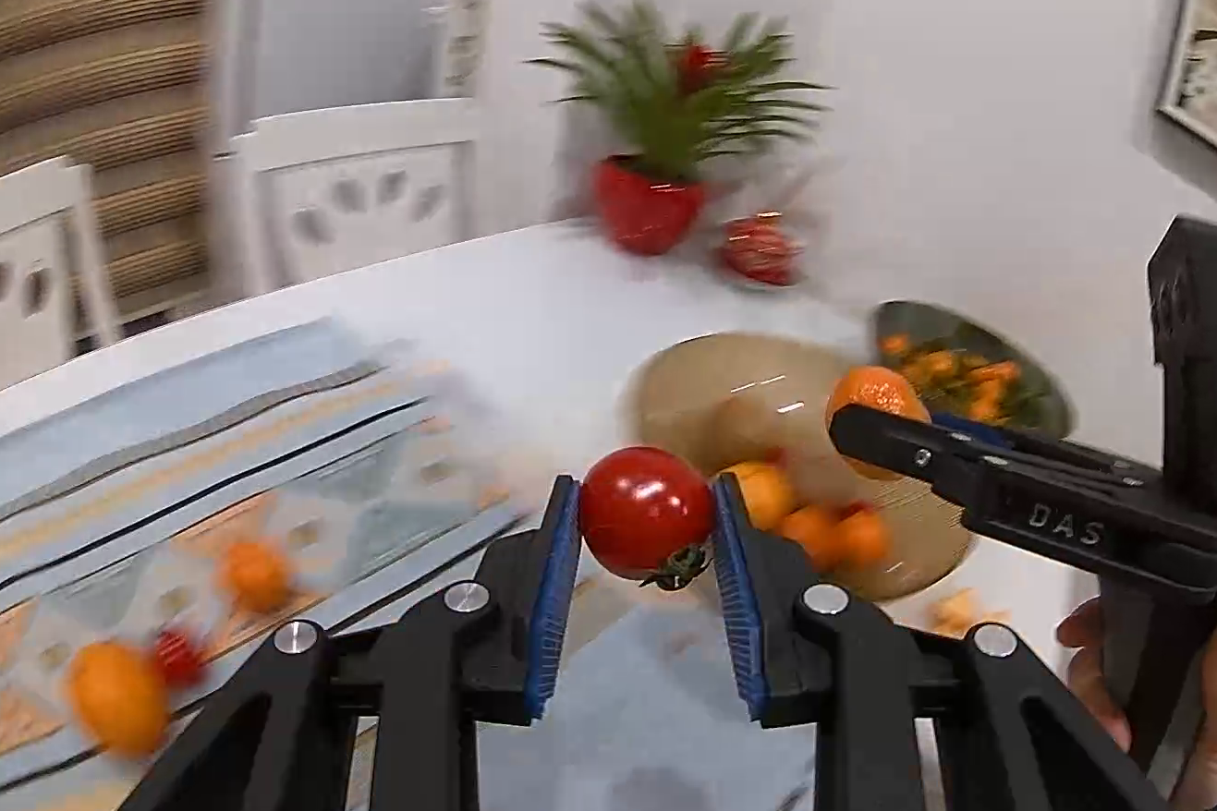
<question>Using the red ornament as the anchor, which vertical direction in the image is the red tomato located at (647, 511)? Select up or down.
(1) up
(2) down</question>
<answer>2</answer>
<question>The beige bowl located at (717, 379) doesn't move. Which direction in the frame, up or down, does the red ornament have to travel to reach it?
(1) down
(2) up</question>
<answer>1</answer>
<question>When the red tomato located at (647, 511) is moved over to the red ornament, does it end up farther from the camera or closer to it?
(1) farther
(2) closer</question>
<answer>1</answer>
